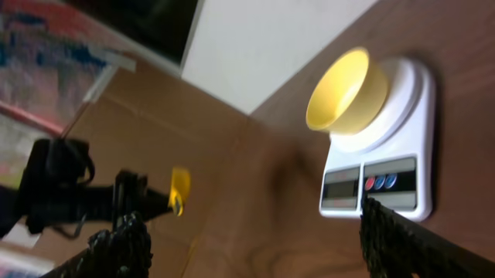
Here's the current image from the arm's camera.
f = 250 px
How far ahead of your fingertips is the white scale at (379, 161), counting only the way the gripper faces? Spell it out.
Eighteen centimetres
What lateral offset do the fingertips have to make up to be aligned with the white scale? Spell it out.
Sixteen centimetres right
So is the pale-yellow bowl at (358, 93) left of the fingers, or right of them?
Right
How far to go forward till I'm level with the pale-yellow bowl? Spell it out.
Twenty-one centimetres
